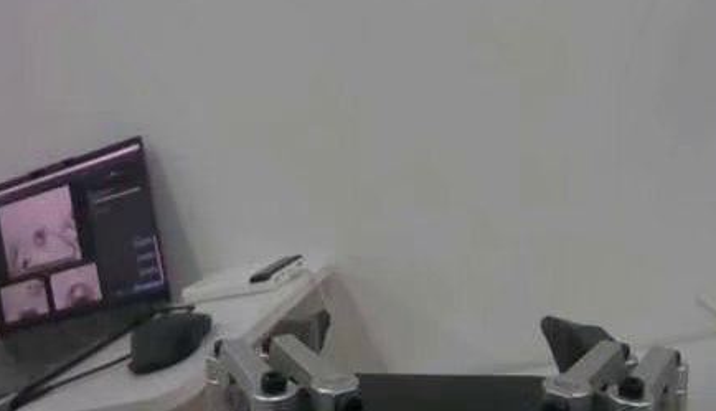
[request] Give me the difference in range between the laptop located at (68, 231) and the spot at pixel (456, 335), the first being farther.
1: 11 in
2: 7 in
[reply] 2
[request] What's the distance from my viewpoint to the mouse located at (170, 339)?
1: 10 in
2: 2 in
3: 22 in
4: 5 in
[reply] 3
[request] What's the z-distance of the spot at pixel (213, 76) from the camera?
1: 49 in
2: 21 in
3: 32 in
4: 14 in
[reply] 3
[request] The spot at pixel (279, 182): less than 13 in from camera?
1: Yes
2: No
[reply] 2
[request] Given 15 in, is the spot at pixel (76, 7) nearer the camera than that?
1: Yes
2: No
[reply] 2
